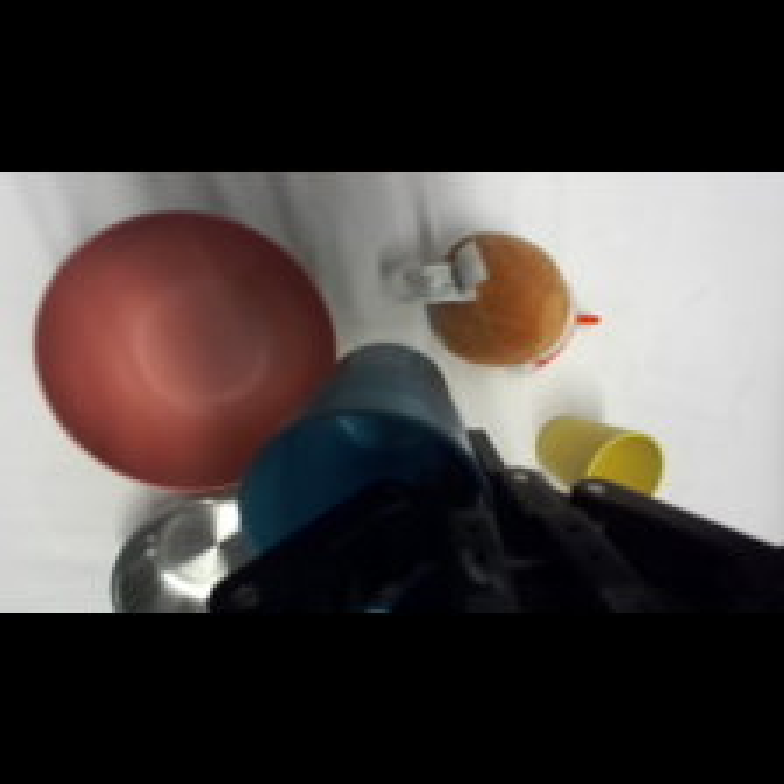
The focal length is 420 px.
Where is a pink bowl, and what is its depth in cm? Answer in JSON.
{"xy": [169, 348], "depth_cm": 31.0}
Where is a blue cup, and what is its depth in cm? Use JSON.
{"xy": [386, 411], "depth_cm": 11.1}
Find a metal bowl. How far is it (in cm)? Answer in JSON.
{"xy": [176, 558], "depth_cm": 35.1}
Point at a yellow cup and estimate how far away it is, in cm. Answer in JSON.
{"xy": [568, 449], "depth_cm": 37.7}
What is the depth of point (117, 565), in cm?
29.7
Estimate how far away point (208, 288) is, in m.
0.307
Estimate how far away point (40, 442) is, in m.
0.307
